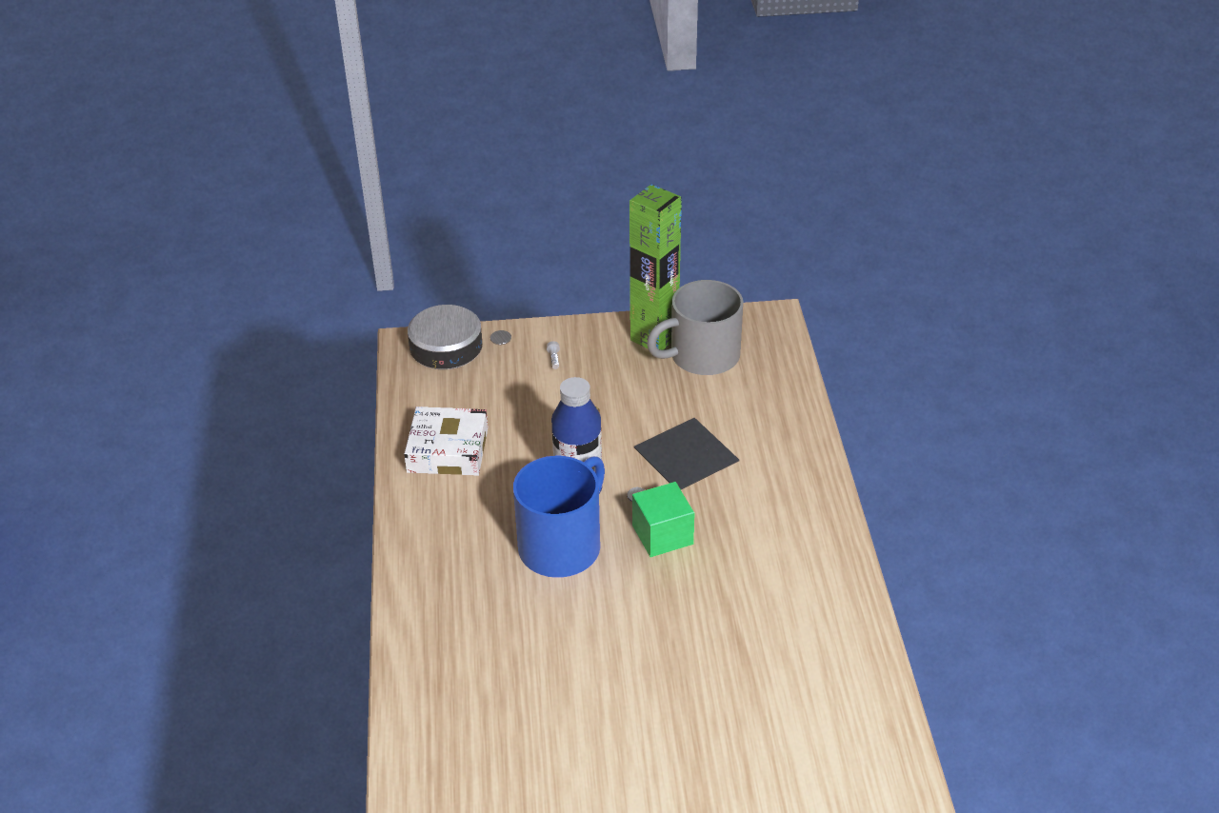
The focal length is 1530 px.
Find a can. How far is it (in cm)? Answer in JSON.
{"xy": [445, 337], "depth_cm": 174.7}
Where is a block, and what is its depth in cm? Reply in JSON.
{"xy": [663, 519], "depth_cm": 151.2}
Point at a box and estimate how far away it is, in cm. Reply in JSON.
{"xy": [653, 262], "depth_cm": 169.1}
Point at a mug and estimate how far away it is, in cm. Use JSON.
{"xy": [563, 532], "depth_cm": 147.8}
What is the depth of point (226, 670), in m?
2.544
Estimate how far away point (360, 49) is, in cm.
291.5
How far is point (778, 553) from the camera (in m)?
1.540
